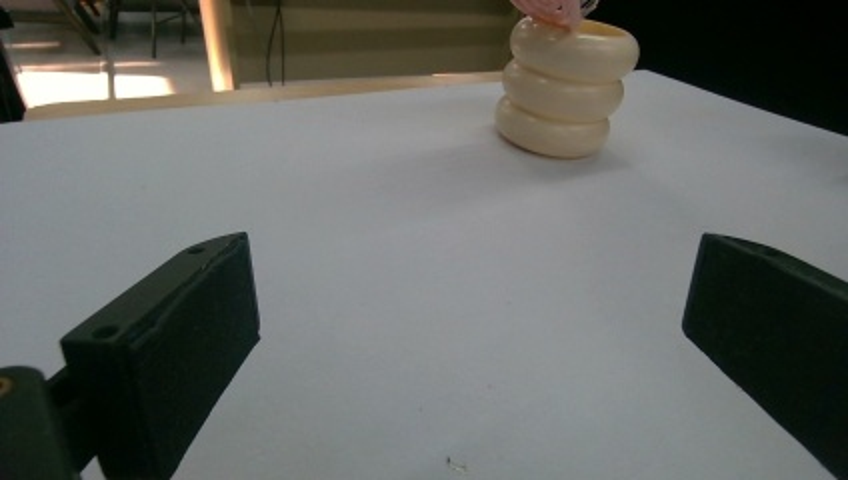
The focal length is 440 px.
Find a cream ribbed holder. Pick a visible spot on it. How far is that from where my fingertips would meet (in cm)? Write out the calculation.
Where the fingertips would meet: pixel (462, 247), depth ~ 11.2 cm
Cream ribbed holder: pixel (567, 69), depth ~ 33.0 cm
Forward = object depth - fingertip depth = 33.0 - 11.2 = 21.8 cm
Right of the fingertips ~ 9.9 cm
Down from the fingertips ~ -13.2 cm
Distance = sqrt(forward**2 + right**2 + down**2) = sqrt(21.8**2 + 9.9**2 + (-13.2)**2) = 27.3 cm
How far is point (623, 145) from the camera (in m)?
0.424
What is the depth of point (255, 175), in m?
0.303
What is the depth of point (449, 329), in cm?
20.7
